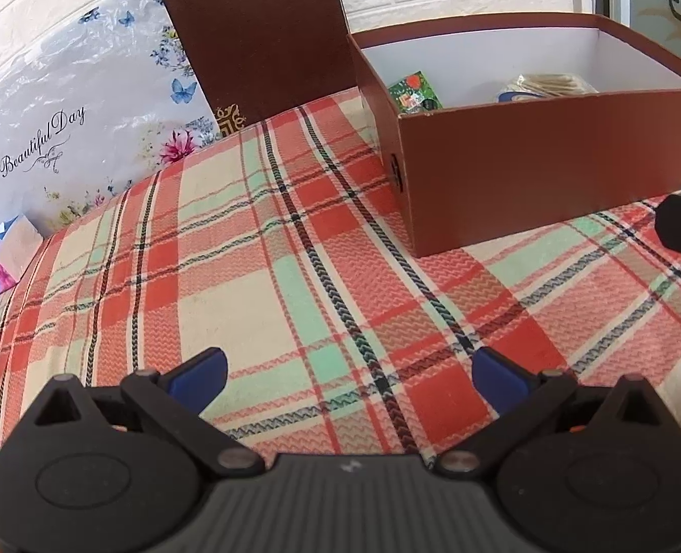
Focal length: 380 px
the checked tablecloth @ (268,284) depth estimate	268mm
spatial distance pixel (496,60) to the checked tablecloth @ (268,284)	309mm
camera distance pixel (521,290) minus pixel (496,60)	-98mm
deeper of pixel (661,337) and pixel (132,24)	Pixel (132,24)
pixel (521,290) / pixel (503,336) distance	35mm
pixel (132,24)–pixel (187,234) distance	291mm
